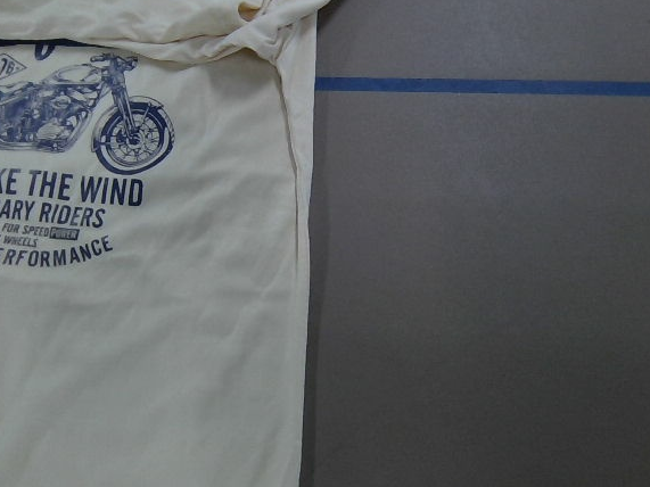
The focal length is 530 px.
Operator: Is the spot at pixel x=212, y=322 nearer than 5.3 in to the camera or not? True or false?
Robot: false
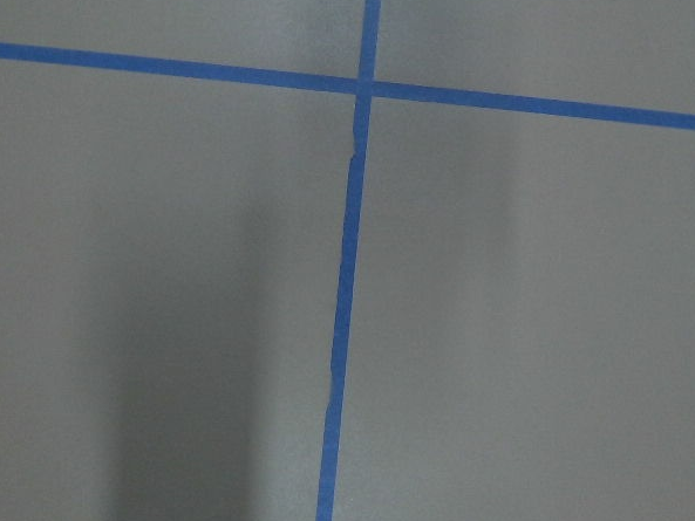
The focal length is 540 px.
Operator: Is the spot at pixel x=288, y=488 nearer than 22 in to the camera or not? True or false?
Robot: true
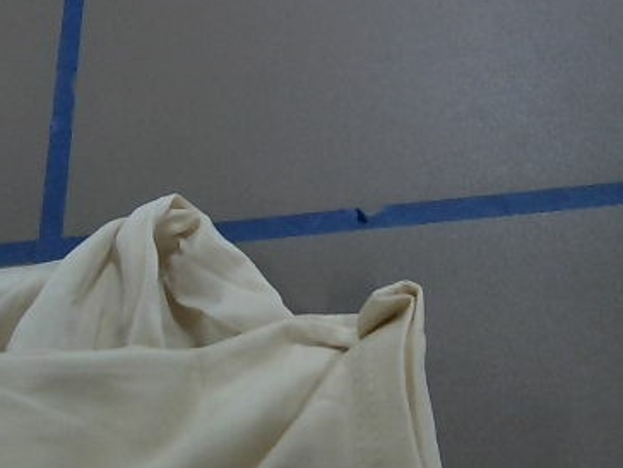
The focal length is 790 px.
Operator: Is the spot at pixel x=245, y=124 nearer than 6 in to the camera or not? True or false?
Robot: false
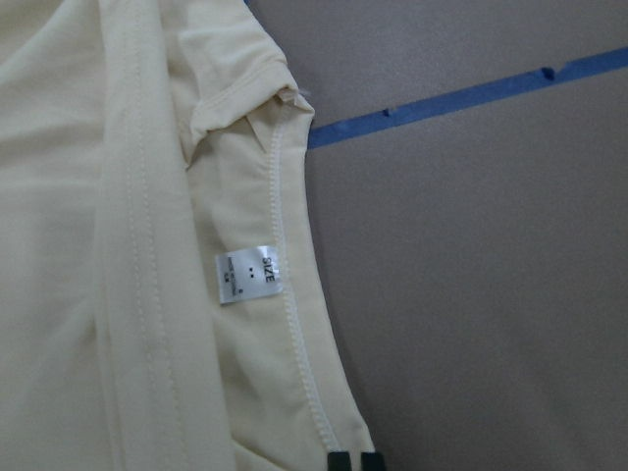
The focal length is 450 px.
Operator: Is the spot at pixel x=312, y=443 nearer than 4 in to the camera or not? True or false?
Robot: false
